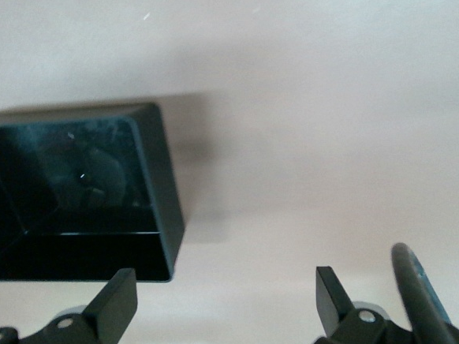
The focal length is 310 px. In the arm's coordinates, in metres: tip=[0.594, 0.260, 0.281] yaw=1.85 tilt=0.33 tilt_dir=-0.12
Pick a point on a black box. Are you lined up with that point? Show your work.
Black box: at (85, 204)
Going straight down, the gripper lands at: (263, 121)
Gap right in the picture ≈ -0.277 m
Gap up in the picture ≈ -0.137 m
Picture right, in the arm's axes = (cos(yaw), sin(yaw)) = (cos(1.85), sin(1.85)) = (-0.276, 0.961)
Picture up, in the arm's axes = (-sin(yaw), cos(yaw)) = (-0.961, -0.276)
Move = gap right × picture right + gap up × picture up = -0.277 × (-0.276, 0.961) + (-0.137) × (-0.961, -0.276) = (0.208, -0.228) m
Goal = tip + move = (0.594, 0.260) + (0.208, -0.228) = (0.802, 0.032) m
Length of the move = √(0.208² + (-0.228)²) = 0.309 m
Lined up (within 0.02 m)? 0.309 ≥ 0.02, so no
